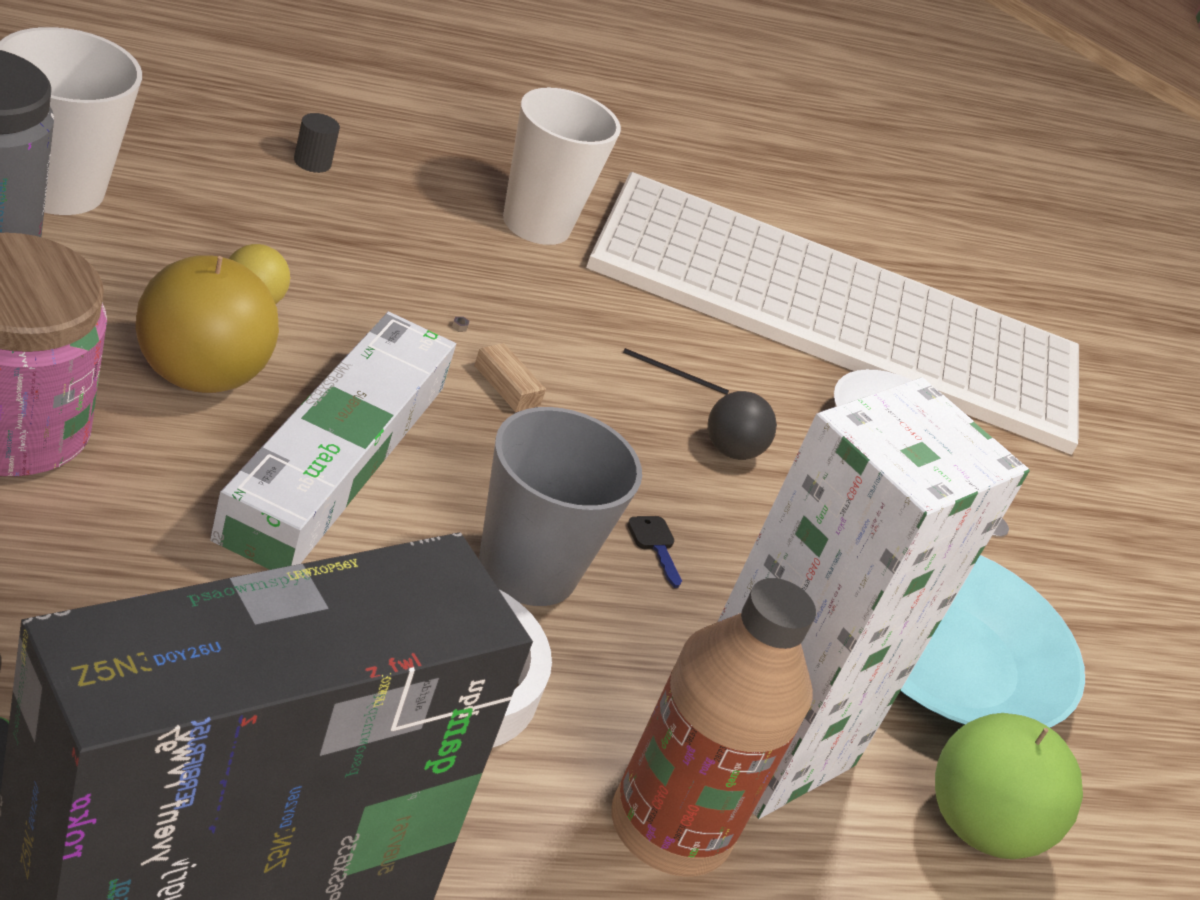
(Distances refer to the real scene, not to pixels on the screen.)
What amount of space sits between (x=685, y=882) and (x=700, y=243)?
1.785 feet

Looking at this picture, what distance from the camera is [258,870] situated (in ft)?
2.081

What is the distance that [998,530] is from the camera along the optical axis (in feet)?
3.637

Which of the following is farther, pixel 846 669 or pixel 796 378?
pixel 796 378

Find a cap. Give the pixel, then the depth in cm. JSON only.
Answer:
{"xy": [316, 142], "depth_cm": 118.2}

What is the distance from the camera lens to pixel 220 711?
1.837 feet

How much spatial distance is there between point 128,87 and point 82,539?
0.331 meters

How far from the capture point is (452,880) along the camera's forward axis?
78.9 centimetres

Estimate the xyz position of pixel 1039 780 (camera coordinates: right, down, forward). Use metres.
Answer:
(0.216, 0.162, 0.856)

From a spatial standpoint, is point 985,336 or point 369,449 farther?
point 985,336

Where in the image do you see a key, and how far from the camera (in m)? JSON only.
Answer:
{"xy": [656, 540], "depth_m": 1.003}

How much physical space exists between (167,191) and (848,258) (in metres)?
0.489

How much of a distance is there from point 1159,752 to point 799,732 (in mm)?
280

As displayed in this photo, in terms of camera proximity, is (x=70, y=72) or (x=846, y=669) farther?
(x=70, y=72)

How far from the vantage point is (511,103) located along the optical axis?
135.1 centimetres

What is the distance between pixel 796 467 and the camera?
31.10 inches

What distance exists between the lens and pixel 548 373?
3.610 feet

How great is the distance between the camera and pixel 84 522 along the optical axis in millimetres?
890

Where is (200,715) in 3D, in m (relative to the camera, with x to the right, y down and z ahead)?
(-0.127, 0.085, 0.556)
